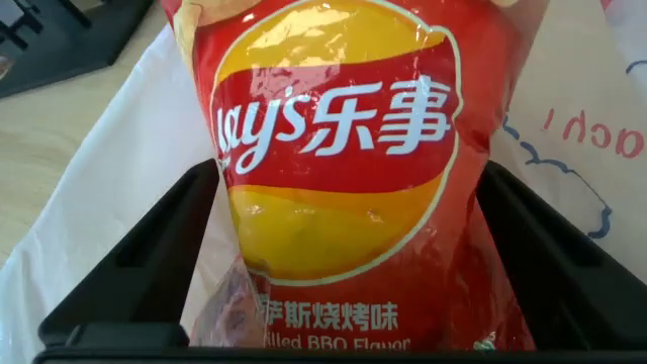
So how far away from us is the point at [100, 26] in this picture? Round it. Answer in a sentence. The point at [100, 26] sits about 16 inches away.
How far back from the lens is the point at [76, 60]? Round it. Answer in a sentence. That's 15 inches.
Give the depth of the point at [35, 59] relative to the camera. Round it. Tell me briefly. Approximately 16 inches.
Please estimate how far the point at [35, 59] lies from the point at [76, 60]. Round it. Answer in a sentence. They're about 3 inches apart.
